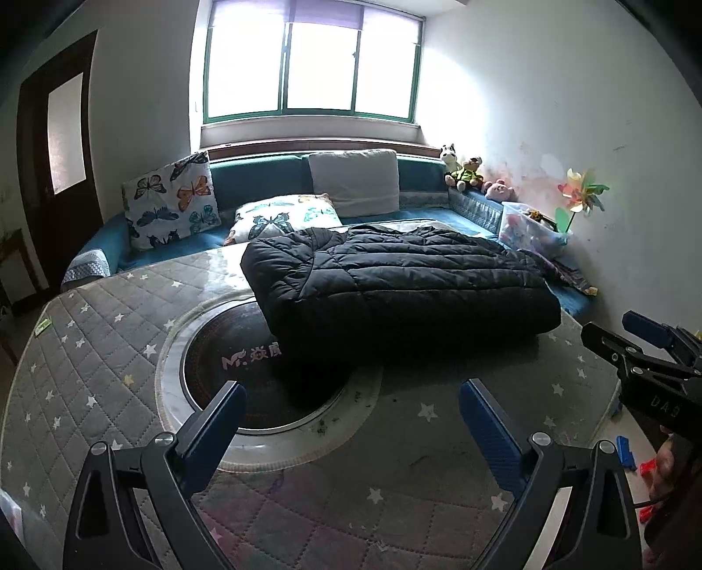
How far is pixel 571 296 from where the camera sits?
101.6cm

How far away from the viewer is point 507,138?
4.194ft

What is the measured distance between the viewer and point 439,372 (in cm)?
36.6

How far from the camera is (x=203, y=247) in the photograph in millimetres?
1213

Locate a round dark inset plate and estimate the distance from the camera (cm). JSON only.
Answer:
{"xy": [246, 376], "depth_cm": 32.5}

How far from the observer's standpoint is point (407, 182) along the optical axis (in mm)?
1774

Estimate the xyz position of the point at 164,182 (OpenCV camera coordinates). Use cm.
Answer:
(-100.7, -65.5, 110.3)

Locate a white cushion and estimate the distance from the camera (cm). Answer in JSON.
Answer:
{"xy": [356, 180], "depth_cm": 153.2}

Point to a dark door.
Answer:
[57, 145]

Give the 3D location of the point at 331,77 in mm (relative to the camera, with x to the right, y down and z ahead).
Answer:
(-156, -1934, 1713)

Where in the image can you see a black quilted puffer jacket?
[395, 284]

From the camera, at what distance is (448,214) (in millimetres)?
1824

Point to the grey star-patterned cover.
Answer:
[110, 329]

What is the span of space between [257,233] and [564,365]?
1.198m

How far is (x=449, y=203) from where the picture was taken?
1942 millimetres

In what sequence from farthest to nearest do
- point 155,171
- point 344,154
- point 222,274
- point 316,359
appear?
point 344,154, point 155,171, point 222,274, point 316,359

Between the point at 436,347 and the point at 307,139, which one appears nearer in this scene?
the point at 436,347

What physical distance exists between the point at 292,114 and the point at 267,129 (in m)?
0.305

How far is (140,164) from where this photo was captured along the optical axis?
1.086 meters

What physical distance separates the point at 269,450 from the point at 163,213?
145.9 cm

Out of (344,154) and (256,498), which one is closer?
(256,498)

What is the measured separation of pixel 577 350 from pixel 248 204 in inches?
61.89
